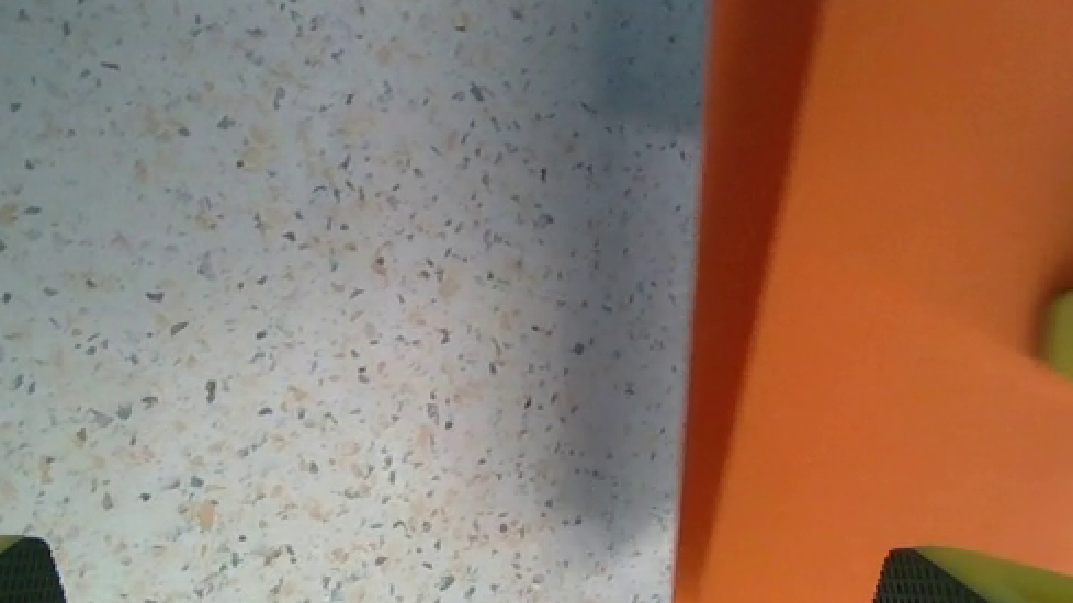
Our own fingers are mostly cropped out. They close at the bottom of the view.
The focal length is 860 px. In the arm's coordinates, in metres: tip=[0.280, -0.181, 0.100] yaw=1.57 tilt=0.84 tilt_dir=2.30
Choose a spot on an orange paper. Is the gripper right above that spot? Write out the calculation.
Orange paper: at (933, 51)
Where the gripper would land: (164, 464)
Error right in the image ≈ 0.099 m
Error up in the image ≈ 0.076 m
Image right, in the arm's axes = (cos(yaw), sin(yaw)) = (cos(1.57), sin(1.57)) = (0.001, 1.000)
Image up, in the arm's axes = (-sin(yaw), cos(yaw)) = (-1.000, 0.001)
Move = error right × image right + error up × image up = 0.099 × (0.001, 1.000) + 0.076 × (-1.000, 0.001) = (-0.076, 0.099) m
New position = tip + move = (0.280, -0.181) + (-0.076, 0.099) = (0.204, -0.082) m
Length of the move = √((-0.076)² + 0.099²) = 0.125 m
Lined up (within 0.02 m)? 0.125 ≥ 0.02, so no
